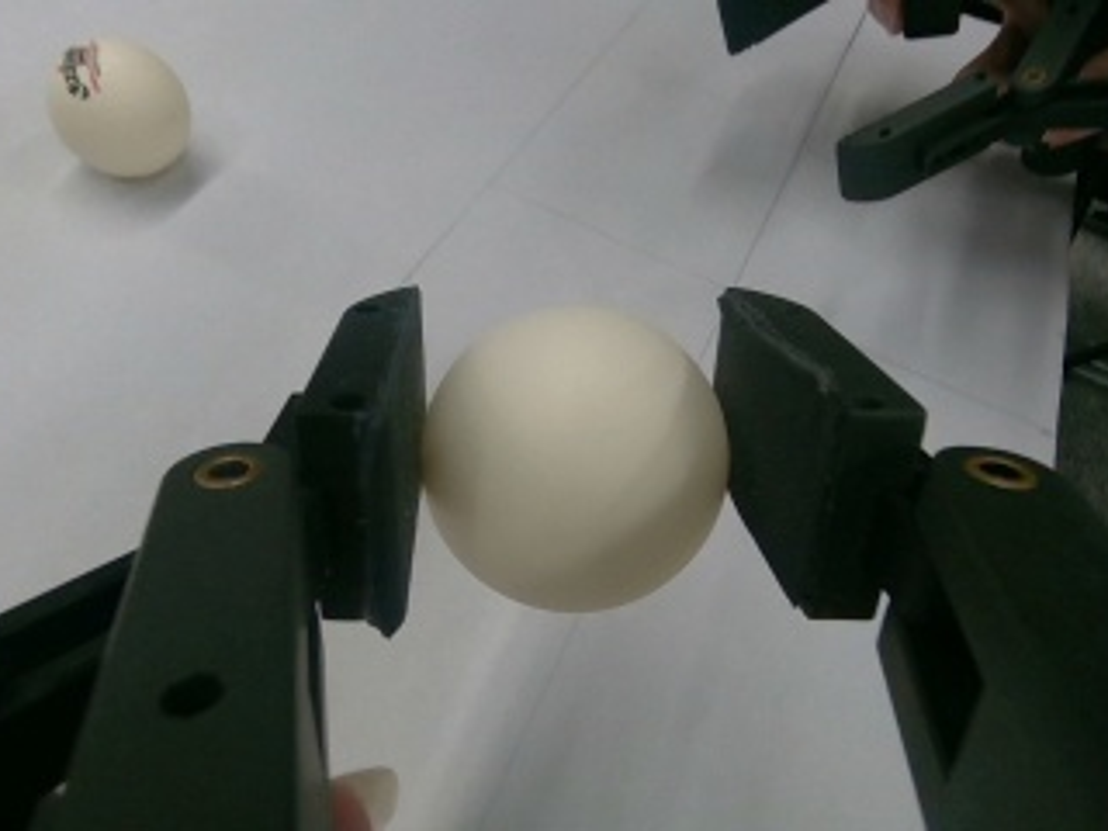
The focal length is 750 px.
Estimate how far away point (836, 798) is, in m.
0.165
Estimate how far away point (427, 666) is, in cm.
17.0
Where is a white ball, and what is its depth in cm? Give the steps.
Location: (576, 427)
Opposite edges: (576, 309), (576, 611)
Apparent size = 611 - 309 = 302 px
Real size ≈ 4.2 cm
Depth = focal length · real size / apparent size = 750 · 4.2 / 302 = 10.4 cm
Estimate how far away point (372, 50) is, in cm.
30.3
